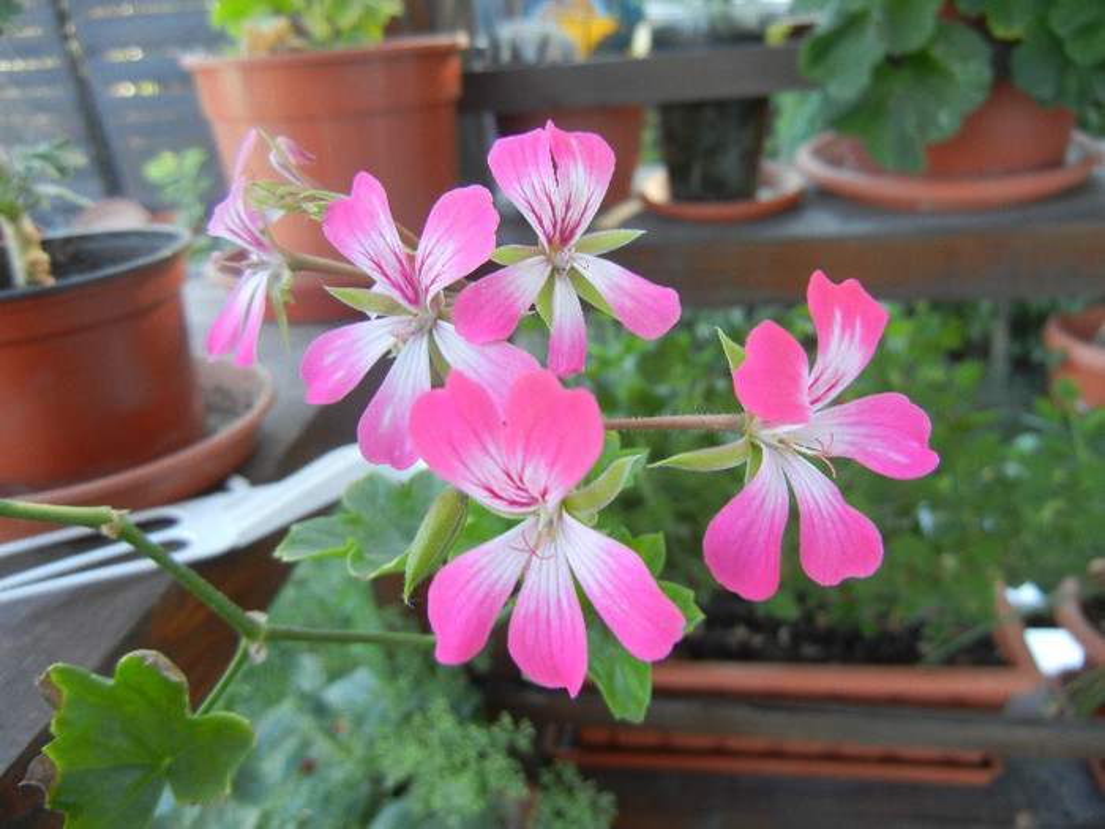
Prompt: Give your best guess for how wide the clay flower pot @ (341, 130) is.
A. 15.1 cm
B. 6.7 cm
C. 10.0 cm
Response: A.

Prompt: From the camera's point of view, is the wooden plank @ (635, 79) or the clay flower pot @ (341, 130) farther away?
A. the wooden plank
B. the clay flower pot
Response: A.

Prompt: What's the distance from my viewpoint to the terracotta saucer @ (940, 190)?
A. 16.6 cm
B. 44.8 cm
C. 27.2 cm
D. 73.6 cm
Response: D.

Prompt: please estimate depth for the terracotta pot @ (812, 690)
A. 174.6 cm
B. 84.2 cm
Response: B.

